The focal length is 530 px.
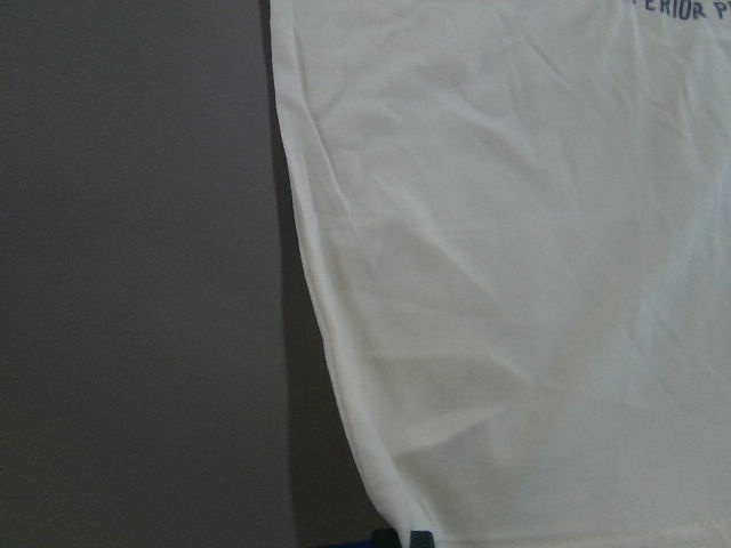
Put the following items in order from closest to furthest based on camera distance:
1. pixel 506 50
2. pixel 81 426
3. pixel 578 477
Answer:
pixel 81 426
pixel 578 477
pixel 506 50

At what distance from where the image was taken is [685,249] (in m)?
0.219

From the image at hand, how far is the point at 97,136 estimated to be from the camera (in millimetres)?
185

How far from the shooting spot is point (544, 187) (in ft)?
0.699

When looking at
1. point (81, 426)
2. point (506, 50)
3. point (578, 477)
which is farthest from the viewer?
point (506, 50)

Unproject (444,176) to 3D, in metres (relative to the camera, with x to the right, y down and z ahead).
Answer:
(0.031, -0.039, 0.206)

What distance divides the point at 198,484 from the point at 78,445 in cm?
4.0

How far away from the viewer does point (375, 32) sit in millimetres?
210

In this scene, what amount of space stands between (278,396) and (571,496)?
11.3cm

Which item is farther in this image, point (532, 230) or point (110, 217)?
point (532, 230)

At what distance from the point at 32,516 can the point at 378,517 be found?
0.109 meters

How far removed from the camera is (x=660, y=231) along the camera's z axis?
218mm

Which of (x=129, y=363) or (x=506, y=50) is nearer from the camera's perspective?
(x=129, y=363)

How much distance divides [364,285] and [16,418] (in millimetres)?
120

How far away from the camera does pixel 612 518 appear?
19.5 centimetres

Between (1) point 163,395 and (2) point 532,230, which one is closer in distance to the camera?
(1) point 163,395

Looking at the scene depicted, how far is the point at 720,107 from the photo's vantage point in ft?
0.762

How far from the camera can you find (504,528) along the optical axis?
0.187 meters

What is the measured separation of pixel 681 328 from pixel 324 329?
0.143 meters

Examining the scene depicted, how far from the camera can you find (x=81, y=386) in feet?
0.562

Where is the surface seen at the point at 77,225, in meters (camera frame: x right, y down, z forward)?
(-0.098, -0.017, 0.179)

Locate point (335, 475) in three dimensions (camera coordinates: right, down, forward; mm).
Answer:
(-10, 68, 181)

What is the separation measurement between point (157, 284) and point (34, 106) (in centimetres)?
7.5
